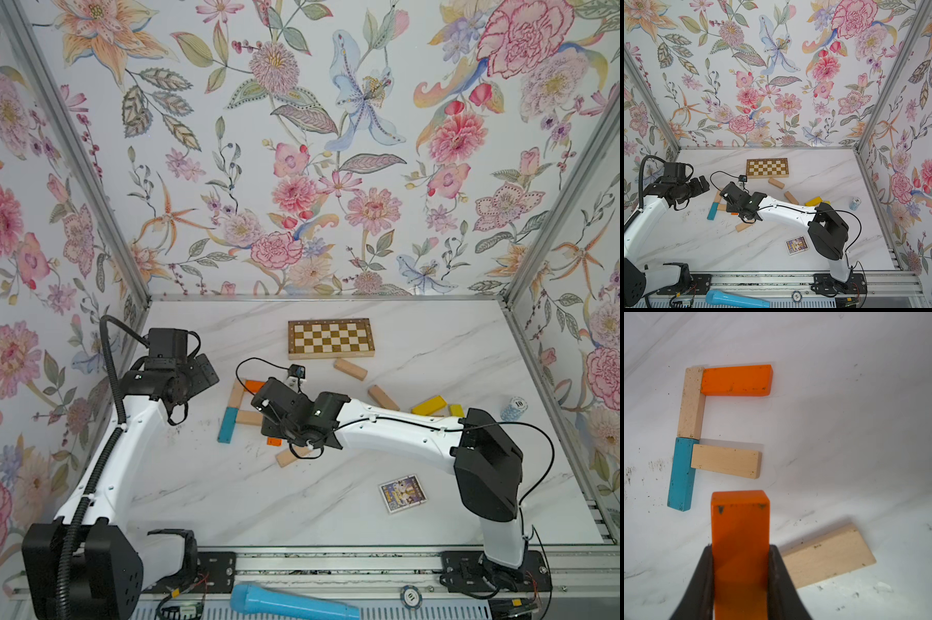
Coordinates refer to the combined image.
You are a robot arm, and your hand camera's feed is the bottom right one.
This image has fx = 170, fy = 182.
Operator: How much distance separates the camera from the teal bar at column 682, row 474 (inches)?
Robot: 8.0 inches.
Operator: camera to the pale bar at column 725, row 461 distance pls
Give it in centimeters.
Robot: 19.4 centimeters.
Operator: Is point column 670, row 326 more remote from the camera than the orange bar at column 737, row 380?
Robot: Yes.
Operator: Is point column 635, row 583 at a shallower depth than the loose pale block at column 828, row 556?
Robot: No.
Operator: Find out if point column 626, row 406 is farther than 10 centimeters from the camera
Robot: Yes.
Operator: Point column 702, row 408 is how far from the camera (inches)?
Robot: 8.3 inches.
